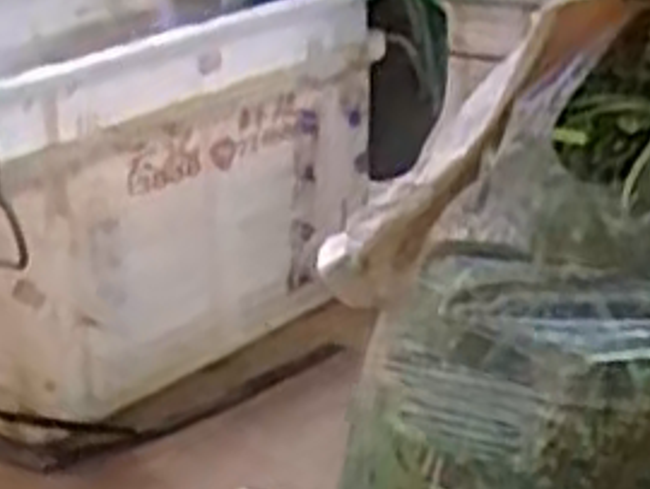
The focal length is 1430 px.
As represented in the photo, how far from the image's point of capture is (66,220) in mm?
1455

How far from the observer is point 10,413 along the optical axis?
1.533m

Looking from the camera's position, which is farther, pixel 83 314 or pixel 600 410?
pixel 83 314

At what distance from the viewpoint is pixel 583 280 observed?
3.394ft

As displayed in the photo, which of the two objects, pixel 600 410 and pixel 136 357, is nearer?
pixel 600 410

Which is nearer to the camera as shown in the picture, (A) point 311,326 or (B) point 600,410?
(B) point 600,410

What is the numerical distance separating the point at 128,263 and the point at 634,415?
0.695 m

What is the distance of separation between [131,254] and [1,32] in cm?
40.1

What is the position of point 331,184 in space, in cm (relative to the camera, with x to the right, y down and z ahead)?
(0.8, -7.5, 179.5)

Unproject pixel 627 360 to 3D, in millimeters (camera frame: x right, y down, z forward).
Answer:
(217, 83, 1022)

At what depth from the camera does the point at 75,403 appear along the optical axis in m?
1.531

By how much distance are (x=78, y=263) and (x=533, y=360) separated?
23.26 inches

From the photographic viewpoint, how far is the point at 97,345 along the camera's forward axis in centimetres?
153.7

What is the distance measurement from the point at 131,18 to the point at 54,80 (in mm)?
611

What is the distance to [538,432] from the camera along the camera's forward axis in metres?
1.062

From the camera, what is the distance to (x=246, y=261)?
5.610ft

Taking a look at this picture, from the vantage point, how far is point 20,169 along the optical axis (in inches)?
54.40

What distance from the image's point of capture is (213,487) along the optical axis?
1.494 metres

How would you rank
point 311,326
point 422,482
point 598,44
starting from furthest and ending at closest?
point 311,326 > point 422,482 > point 598,44

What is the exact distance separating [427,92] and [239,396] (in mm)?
473

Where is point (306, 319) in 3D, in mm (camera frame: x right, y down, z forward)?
(-22, 91, 1737)

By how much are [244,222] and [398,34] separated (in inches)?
11.93

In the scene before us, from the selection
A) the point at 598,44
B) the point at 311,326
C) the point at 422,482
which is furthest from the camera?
the point at 311,326
